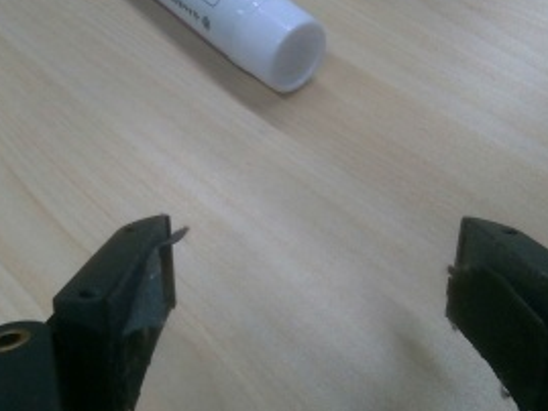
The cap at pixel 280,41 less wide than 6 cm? yes
